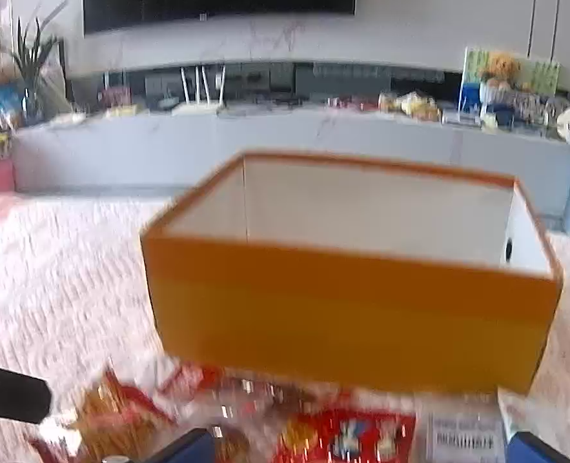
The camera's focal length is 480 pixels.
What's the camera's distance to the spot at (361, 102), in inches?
About 76.4 in
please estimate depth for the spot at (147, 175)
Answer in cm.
About 200.7 cm
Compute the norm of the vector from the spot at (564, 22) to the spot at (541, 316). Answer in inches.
About 72.6 in
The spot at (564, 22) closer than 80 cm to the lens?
Nope
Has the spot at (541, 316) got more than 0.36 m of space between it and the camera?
Nope
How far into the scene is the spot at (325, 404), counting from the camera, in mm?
About 309 mm
